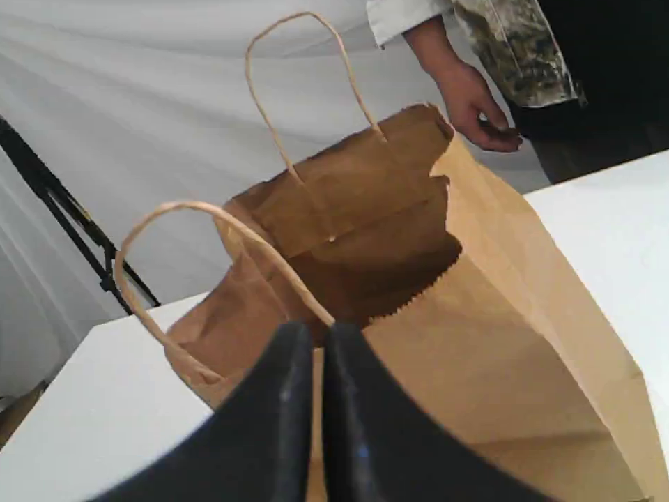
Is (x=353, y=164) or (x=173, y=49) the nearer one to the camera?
(x=353, y=164)

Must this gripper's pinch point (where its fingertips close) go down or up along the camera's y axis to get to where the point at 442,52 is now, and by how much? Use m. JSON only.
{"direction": "up", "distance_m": 0.251}

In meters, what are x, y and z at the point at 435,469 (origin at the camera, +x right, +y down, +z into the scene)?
(0.011, 0.023, 0.069)

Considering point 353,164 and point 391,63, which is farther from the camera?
point 391,63

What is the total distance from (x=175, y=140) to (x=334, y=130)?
33.9 centimetres

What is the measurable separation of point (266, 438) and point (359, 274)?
1.295 feet

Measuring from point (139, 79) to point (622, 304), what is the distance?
91.0cm

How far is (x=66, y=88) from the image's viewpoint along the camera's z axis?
1189 millimetres

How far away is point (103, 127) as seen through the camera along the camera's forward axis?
123.1 centimetres

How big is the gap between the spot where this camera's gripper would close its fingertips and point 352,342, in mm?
18

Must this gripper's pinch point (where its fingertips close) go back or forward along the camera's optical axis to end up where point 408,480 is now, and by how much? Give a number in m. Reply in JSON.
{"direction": "back", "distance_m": 0.056}

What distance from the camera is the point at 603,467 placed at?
322 mm

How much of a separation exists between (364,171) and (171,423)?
383 mm

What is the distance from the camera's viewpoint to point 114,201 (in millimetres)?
1357

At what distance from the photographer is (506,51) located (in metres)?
0.693

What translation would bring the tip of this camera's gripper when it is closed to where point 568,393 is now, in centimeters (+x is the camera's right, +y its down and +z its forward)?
(10.8, 4.1, 17.1)

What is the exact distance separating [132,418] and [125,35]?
67.6 cm

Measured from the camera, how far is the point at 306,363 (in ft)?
0.331

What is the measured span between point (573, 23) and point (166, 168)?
2.709 ft

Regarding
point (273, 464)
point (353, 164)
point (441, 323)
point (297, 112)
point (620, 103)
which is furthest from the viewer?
point (297, 112)

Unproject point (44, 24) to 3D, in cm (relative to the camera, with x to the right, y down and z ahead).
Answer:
(-51.2, -40.0, 109.6)

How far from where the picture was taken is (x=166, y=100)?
114.4 centimetres

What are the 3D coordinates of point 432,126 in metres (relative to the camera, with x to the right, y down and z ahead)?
(0.061, -0.078, 0.396)

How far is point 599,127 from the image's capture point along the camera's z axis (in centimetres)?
75.9

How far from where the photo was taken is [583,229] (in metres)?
0.623

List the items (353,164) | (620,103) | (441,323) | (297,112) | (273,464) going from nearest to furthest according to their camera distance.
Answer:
1. (273,464)
2. (441,323)
3. (353,164)
4. (620,103)
5. (297,112)

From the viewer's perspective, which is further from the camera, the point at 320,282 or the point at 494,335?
the point at 320,282
